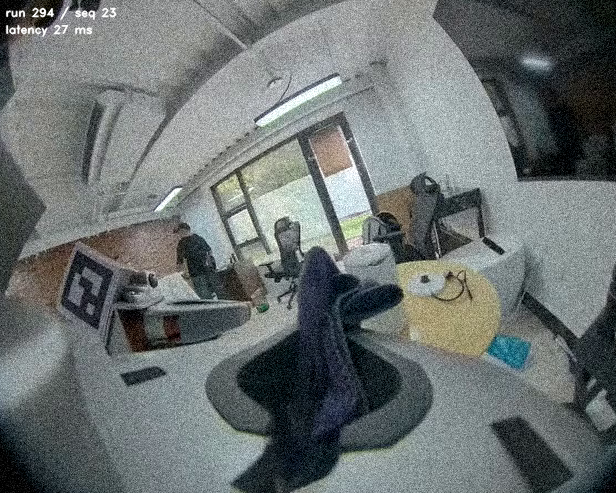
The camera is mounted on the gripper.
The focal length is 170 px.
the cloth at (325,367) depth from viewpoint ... 0.08 meters
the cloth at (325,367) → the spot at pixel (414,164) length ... 2.53 meters
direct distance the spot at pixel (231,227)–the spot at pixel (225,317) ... 4.25 meters
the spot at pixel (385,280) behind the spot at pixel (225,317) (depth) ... 0.22 meters
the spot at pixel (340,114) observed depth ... 2.42 meters
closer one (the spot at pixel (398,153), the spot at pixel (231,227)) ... the spot at pixel (398,153)
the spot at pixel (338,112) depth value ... 2.41 meters
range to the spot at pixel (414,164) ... 1.83 meters
